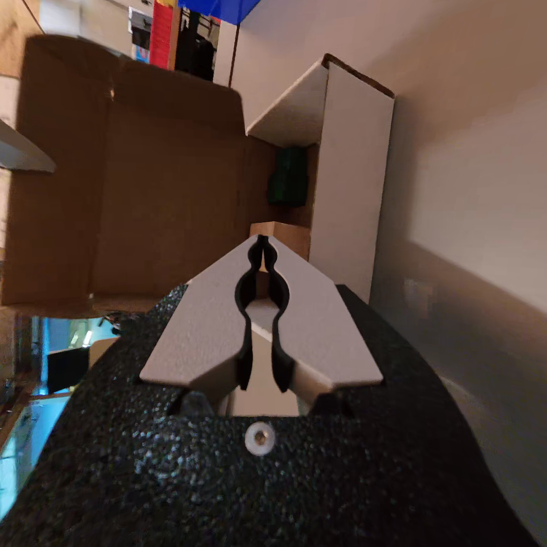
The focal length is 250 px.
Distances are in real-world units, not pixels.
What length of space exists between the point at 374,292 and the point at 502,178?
0.077 metres

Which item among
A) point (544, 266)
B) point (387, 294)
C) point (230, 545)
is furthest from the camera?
point (387, 294)

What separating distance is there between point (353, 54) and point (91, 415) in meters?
0.251

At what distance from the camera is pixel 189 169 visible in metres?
0.195

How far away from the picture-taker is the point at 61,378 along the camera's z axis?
63.38 inches

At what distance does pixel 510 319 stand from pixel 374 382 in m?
0.074

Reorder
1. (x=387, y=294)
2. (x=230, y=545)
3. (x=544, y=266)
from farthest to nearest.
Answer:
(x=387, y=294) > (x=544, y=266) > (x=230, y=545)

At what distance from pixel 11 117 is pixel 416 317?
25.56 inches

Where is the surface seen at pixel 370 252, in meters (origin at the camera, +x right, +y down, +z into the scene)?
(0.056, -0.013, 0.151)

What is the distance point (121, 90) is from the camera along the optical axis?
0.161m

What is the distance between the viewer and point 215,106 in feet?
0.585

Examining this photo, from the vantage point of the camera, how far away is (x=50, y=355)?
1532 mm

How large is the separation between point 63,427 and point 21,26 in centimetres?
774.1

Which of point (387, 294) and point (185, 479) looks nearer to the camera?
point (185, 479)

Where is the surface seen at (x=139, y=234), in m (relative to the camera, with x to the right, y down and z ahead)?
(-0.102, -0.030, 0.186)

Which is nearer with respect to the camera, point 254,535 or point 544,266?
point 254,535

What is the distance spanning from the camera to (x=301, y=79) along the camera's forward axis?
0.435 ft

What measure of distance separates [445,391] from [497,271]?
6.9 cm

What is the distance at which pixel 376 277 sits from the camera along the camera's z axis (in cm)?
15.5

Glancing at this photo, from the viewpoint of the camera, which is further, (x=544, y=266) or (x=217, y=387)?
(x=544, y=266)

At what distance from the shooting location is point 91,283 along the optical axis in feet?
0.581

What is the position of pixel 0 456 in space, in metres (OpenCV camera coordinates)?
(-5.141, 3.414, 4.667)

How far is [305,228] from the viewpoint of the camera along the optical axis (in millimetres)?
194
